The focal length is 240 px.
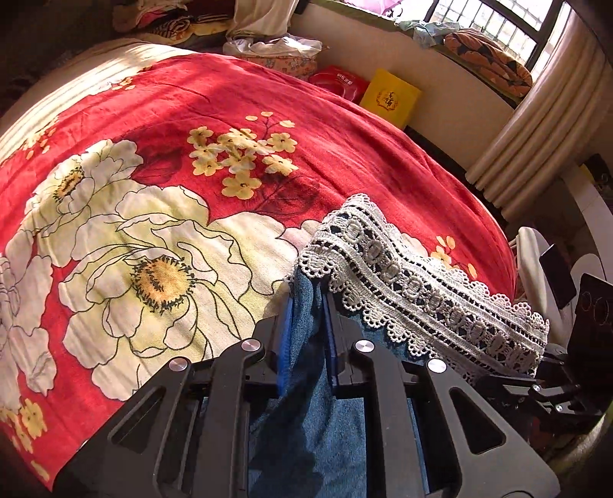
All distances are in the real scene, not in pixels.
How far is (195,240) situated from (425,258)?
0.173 meters

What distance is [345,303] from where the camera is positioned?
132mm

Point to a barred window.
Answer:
(502, 23)

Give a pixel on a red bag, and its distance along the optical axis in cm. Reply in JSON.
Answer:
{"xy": [337, 82], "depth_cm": 115.7}

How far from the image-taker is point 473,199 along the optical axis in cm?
26.2

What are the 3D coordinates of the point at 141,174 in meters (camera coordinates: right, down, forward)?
(-0.142, -0.061, 0.162)

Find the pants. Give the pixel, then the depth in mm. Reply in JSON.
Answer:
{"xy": [306, 383], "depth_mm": 107}

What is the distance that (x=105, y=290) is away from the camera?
0.360ft

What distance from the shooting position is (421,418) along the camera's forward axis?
5.4 centimetres

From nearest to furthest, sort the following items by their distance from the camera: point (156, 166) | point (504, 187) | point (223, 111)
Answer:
point (156, 166) < point (223, 111) < point (504, 187)

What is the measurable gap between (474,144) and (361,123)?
1254 millimetres

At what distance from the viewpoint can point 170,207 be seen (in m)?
0.155

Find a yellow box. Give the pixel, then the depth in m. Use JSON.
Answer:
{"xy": [390, 97], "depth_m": 1.014}

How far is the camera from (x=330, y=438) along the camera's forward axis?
0.093m

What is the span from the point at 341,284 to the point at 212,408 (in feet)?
0.309

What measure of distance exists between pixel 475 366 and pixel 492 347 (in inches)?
0.72

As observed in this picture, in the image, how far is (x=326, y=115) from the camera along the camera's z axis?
9.80 inches

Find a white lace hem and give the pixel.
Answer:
(421, 290)

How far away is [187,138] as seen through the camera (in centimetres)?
18.9

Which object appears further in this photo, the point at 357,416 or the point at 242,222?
the point at 242,222

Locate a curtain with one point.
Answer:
[536, 126]

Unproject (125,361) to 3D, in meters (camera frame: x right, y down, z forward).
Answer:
(-0.104, 0.068, 0.095)

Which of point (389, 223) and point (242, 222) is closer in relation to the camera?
point (242, 222)
